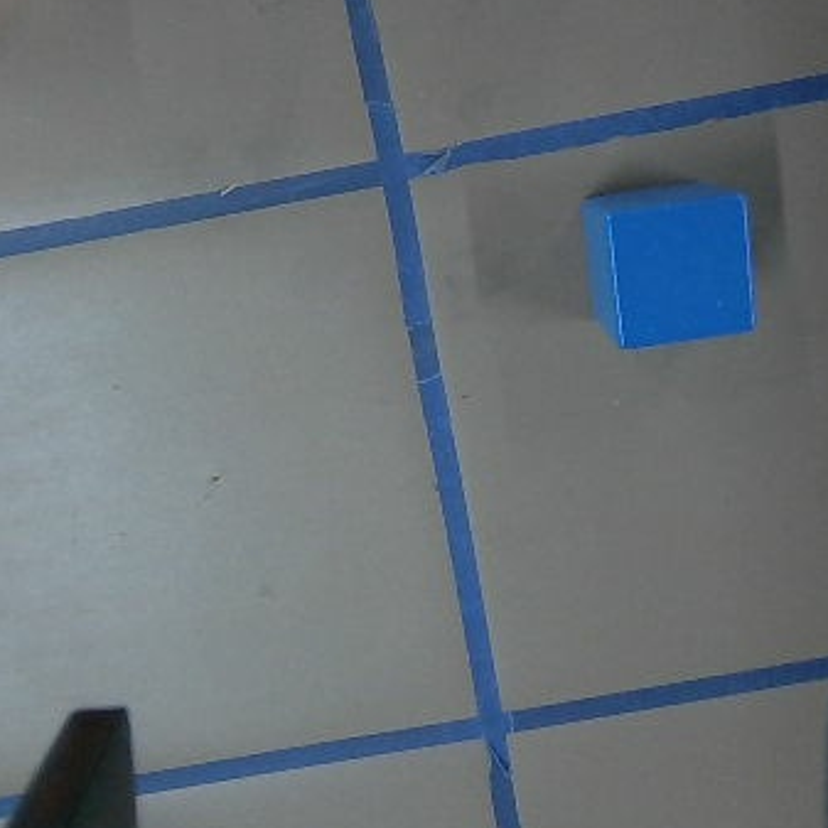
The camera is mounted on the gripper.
fingertips to the blue block at (669,246): 26 cm
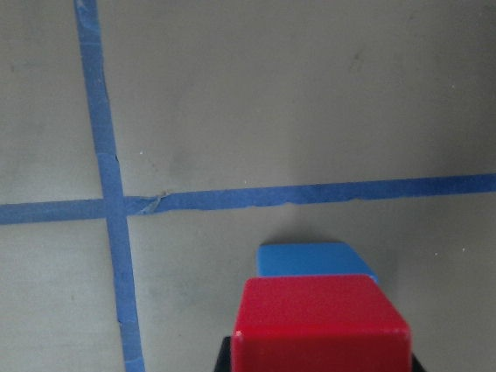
fingertips to the red block at (321,341): 5 cm
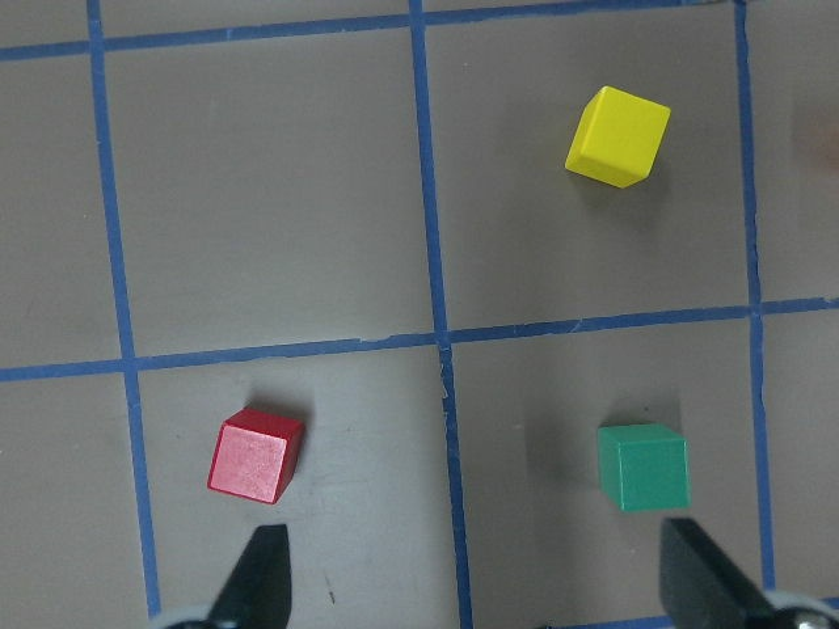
fingertips to the red block at (257,446): 28 cm
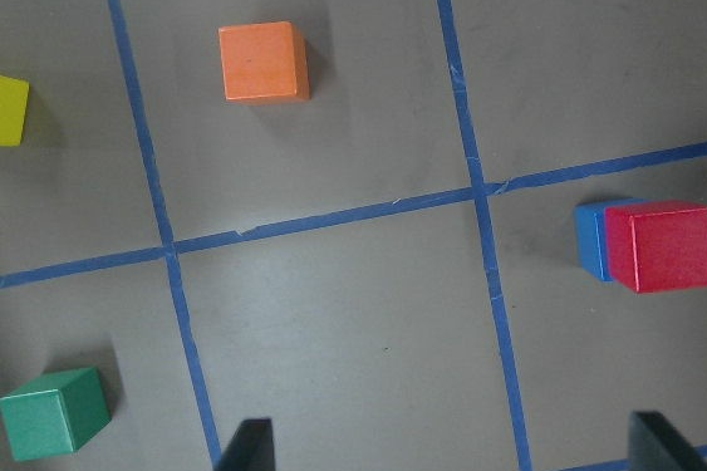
fingertips to the red block at (659,241): 24 cm
